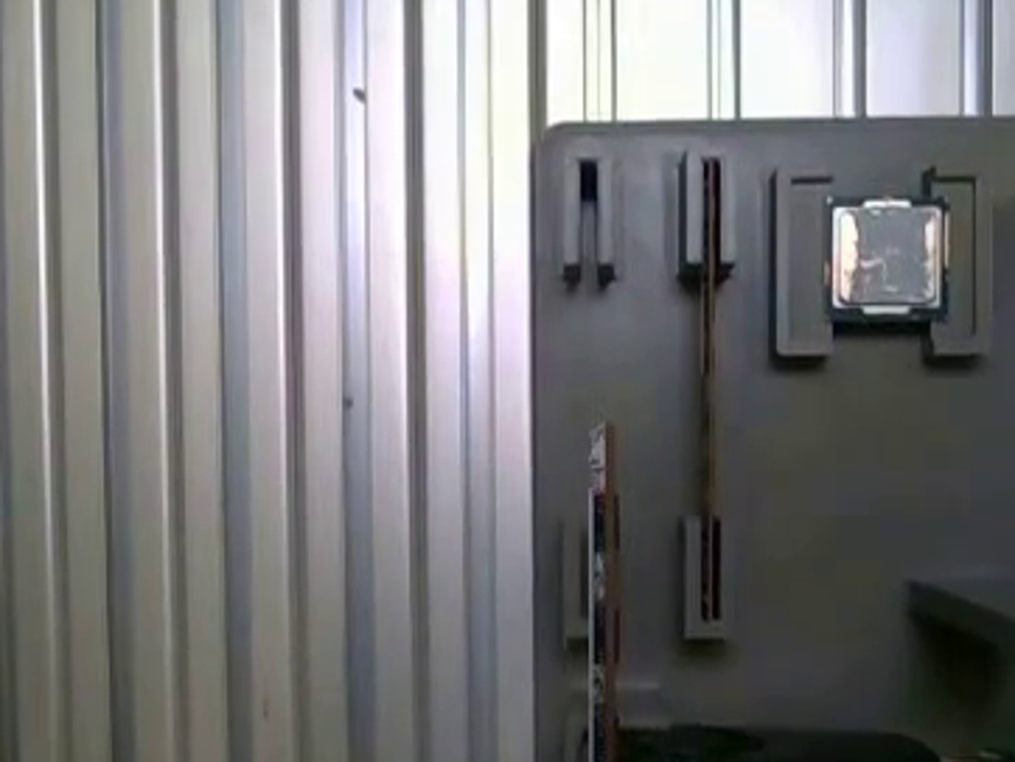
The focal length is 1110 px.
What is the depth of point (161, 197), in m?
0.354
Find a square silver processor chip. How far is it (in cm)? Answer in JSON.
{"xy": [887, 242], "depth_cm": 32.7}
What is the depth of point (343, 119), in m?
0.351
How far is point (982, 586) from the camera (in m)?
0.324
